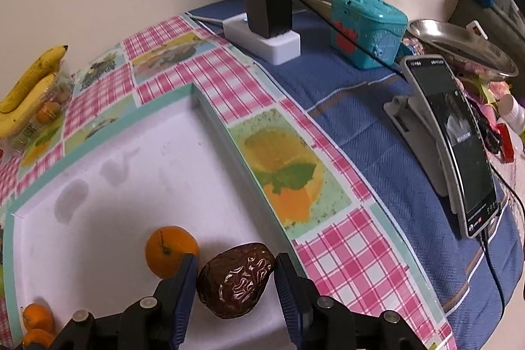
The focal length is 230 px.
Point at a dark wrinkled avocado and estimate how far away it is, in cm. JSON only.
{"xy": [231, 283], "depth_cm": 10.6}
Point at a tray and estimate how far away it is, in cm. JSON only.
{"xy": [164, 165], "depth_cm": 19.8}
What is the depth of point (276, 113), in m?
0.204
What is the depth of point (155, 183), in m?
0.193
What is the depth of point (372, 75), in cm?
20.7
